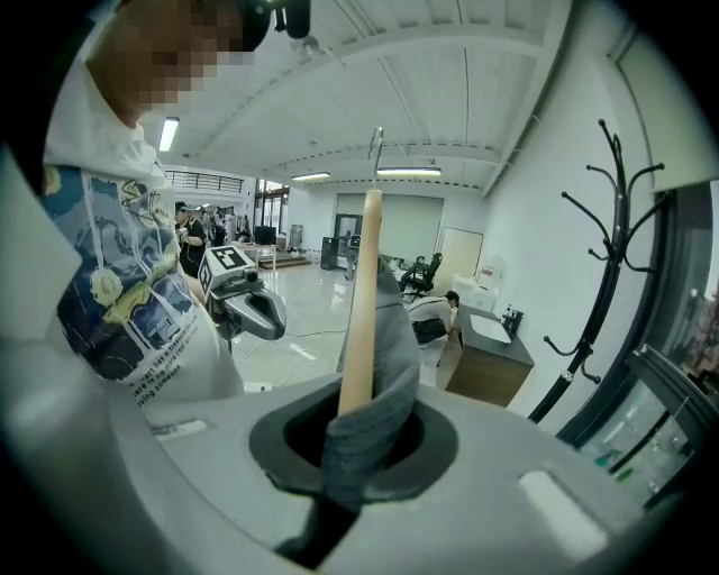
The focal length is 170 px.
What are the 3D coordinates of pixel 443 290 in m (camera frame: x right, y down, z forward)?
(2.005, 0.077, 3.897)

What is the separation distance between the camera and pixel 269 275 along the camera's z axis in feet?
12.587

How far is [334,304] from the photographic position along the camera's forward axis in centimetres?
284.5

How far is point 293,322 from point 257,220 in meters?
5.185

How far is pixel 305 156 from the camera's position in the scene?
313.9 cm

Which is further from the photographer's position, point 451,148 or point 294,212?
point 294,212

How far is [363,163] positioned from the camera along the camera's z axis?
10.644 feet

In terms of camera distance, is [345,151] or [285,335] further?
[345,151]

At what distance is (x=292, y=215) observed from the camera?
5.511 meters

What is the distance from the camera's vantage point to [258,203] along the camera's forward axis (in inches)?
204.30

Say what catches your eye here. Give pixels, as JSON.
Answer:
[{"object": "coat rack", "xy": [618, 225]}]

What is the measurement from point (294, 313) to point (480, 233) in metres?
4.305

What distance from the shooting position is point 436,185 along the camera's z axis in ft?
12.191

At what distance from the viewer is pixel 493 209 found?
2.653 m

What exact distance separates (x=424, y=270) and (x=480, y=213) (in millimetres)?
2048

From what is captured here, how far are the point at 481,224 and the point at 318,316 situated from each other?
413.3cm

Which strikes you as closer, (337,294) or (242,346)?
(242,346)

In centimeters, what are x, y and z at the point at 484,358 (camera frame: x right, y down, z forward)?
(70.7, 41.0, 80.0)
